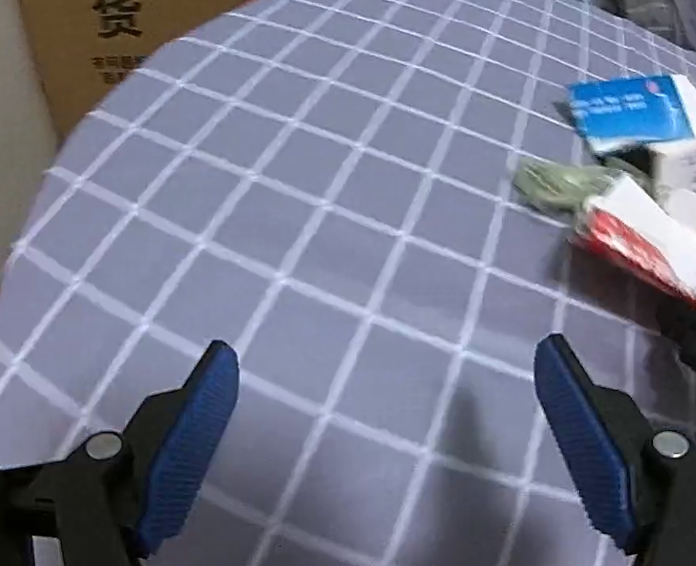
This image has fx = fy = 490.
Operator: Estimate the distance between the camera and the point at (408, 175).
Robot: 20.5 cm
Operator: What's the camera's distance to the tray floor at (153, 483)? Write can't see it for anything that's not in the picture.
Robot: can't see it
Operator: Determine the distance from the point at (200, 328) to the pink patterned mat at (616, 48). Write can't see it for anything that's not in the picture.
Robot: can't see it
Operator: Which one's nearer, the tablecloth at (301, 244) or the point at (221, 92)? Write can't see it for anything that's not in the picture.
Robot: the tablecloth at (301, 244)
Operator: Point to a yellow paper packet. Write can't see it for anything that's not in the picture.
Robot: can't see it
